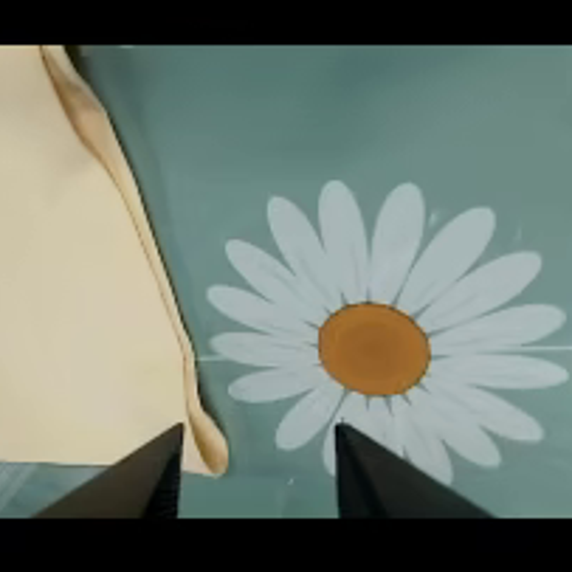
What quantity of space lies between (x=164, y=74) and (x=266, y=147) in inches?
1.44

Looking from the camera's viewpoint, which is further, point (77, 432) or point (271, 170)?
point (77, 432)

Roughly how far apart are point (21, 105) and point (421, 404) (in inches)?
6.61

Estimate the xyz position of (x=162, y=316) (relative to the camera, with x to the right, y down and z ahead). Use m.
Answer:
(-0.046, 0.012, 0.239)

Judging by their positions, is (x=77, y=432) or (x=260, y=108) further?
(x=77, y=432)

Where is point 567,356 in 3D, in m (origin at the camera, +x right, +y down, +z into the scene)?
(0.087, 0.022, 0.203)

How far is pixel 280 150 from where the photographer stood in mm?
194

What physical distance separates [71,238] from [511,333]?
15.4 cm

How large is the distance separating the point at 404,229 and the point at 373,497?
8.0cm

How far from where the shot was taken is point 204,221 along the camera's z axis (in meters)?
0.214

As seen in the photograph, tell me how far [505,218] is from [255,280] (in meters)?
0.082

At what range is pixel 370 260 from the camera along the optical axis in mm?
205

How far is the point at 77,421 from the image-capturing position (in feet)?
0.929

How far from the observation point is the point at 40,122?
211mm

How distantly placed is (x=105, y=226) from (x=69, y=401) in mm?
95

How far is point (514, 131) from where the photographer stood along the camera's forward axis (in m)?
0.174

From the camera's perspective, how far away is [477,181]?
0.183 m

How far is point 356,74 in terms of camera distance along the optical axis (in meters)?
0.178

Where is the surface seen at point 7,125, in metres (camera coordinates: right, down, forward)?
(-0.093, -0.054, 0.214)

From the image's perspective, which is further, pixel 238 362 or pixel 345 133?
pixel 238 362

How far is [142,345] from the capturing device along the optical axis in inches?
9.81
